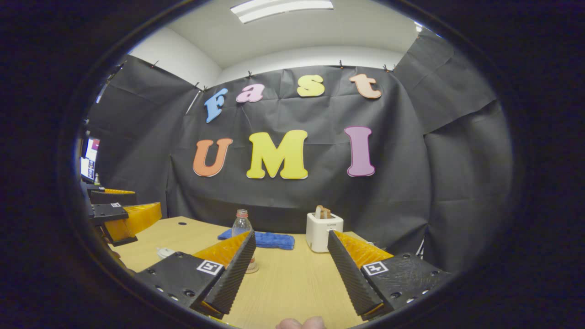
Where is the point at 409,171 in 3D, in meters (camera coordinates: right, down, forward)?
(0.651, 0.023, 0.633)

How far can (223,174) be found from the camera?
34.75 inches

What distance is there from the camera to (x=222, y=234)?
0.62 meters

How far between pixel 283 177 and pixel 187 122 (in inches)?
48.19

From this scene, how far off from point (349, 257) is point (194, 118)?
1.60m

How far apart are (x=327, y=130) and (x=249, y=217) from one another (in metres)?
0.75

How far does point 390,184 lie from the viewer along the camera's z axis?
2.171 ft

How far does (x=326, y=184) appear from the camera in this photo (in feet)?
2.49

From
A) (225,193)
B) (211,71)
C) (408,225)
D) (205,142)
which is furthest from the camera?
(211,71)

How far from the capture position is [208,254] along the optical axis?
3.16 inches

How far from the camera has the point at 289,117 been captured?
93.7cm

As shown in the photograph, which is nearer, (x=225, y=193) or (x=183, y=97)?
(x=225, y=193)

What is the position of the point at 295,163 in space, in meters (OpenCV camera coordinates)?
(0.011, -0.026, 0.822)

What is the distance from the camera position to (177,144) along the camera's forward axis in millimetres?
1052

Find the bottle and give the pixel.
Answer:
[241,224]

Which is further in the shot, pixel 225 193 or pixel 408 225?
pixel 225 193

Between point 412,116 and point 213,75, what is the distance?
269.8 centimetres

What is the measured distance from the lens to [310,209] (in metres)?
0.76

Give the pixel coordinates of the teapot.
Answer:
(164,252)
